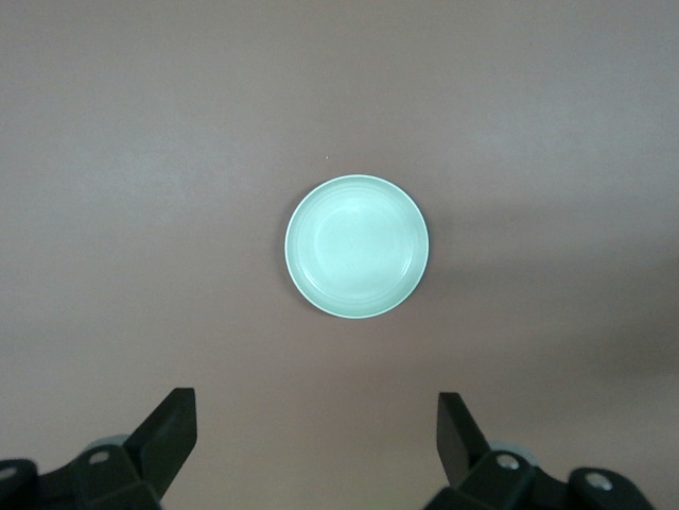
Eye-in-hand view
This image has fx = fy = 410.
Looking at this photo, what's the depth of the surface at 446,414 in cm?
12.8
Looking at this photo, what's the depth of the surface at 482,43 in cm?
49.6
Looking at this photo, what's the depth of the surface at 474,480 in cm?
8.9
